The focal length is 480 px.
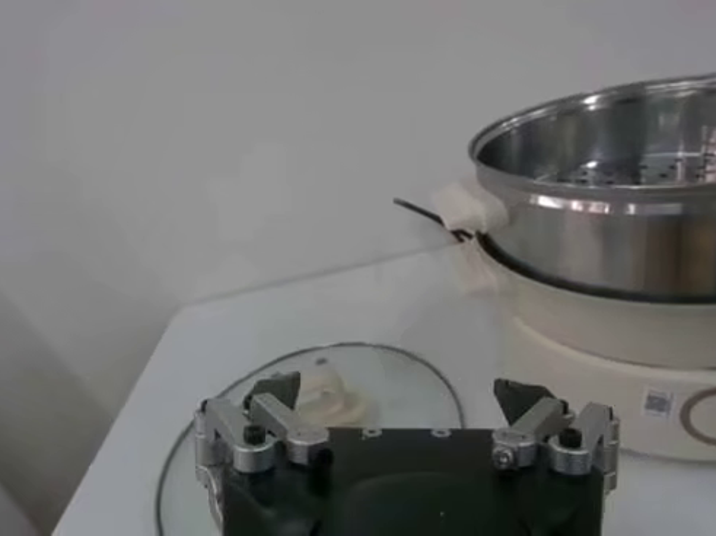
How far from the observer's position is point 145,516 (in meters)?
0.412

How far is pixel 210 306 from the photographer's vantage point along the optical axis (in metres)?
0.720

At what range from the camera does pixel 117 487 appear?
0.450 metres

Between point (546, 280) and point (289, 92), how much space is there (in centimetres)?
43.1

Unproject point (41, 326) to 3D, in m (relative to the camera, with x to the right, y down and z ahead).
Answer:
(-0.481, 0.090, 0.738)

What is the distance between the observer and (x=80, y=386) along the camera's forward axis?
790 millimetres

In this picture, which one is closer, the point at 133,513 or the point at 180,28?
the point at 133,513

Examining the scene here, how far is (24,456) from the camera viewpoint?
848 mm

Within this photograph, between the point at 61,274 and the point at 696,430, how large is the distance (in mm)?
771

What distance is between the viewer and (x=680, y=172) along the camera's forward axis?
0.437m

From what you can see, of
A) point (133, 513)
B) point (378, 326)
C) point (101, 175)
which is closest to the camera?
point (133, 513)

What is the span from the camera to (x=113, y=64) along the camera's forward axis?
1.938 feet

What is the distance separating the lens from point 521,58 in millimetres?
605

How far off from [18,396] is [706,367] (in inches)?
36.69

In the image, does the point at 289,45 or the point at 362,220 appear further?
the point at 362,220

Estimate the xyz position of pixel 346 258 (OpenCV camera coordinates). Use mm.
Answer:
(-17, -14, 718)

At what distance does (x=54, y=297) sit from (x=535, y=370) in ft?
2.247
